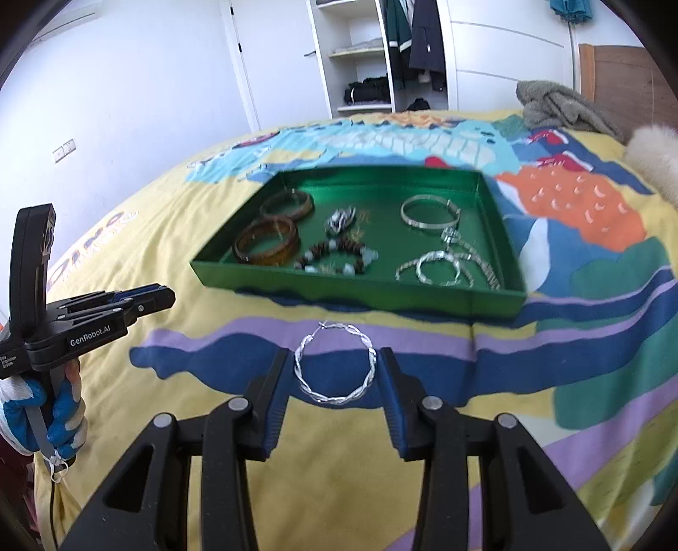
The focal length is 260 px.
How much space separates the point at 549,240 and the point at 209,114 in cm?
250.0

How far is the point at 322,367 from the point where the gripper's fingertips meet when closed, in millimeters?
51

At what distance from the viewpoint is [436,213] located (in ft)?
0.91

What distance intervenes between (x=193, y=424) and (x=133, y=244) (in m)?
0.50

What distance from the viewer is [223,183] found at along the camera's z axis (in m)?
0.48

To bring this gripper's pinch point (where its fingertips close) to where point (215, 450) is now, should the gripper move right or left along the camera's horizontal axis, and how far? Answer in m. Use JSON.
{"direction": "left", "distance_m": 0.031}

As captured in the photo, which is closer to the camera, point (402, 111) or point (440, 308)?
point (440, 308)

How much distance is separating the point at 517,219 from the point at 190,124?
2344 millimetres

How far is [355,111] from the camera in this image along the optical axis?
140.7 cm

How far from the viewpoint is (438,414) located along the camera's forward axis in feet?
0.23

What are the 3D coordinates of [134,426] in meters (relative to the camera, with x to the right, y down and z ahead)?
(-0.173, 0.122, 0.149)

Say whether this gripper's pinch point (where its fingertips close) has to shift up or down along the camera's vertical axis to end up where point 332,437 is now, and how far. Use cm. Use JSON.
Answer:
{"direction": "down", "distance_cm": 5.6}

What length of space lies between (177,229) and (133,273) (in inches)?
4.32

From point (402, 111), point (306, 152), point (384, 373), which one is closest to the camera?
point (384, 373)

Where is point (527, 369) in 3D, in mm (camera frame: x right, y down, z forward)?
(127, 56, 131)

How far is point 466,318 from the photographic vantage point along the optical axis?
0.583ft

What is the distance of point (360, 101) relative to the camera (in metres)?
1.35

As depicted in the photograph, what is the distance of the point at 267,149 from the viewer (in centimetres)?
63.2

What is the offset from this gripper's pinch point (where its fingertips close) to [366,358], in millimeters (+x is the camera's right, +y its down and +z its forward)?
(20, 14, 43)

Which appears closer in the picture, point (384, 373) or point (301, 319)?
point (384, 373)

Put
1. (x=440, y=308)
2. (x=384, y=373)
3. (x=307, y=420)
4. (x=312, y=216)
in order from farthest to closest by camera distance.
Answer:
(x=312, y=216) > (x=440, y=308) > (x=307, y=420) > (x=384, y=373)

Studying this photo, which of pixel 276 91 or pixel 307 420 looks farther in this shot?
pixel 276 91

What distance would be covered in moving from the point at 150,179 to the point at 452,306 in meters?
2.12

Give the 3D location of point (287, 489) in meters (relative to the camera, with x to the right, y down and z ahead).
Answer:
(-0.028, 0.119, 0.116)

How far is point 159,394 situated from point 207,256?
0.15 meters

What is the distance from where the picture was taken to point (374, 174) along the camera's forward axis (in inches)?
13.26

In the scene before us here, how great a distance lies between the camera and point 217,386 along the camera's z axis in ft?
0.55
